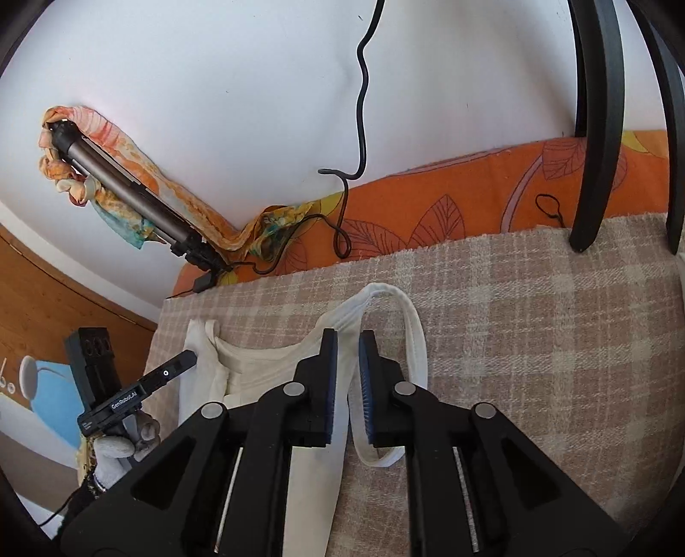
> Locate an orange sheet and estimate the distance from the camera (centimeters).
<471, 202>, 15.4 cm
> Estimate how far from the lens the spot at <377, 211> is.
Approx. 20.0 cm.
